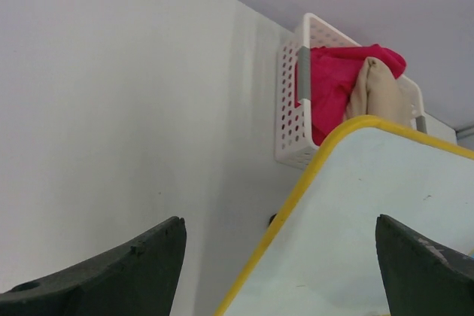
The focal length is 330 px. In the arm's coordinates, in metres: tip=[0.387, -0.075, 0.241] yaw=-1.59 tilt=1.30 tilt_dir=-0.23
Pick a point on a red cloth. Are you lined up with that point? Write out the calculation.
Red cloth: at (335, 79)
Going straight down, the gripper lands at: (143, 264)
Error right in the picture ≈ 0.205 m
Error up in the picture ≈ 0.260 m
Picture right, in the arm's axes = (cos(yaw), sin(yaw)) = (cos(-1.59), sin(-1.59)) = (-0.019, -1.000)
Picture up, in the arm's axes = (-sin(yaw), cos(yaw)) = (1.000, -0.019)
Move = error right × picture right + error up × picture up = 0.205 × (-0.019, -1.000) + 0.260 × (1.000, -0.019) = (0.256, -0.210) m
New position = tip + move = (0.387, -0.075) + (0.256, -0.210) = (0.643, -0.285) m
Distance to move = √(0.256² + (-0.210)²) = 0.331 m
Lined up (within 0.02 m)? 0.331 ≥ 0.02, so no
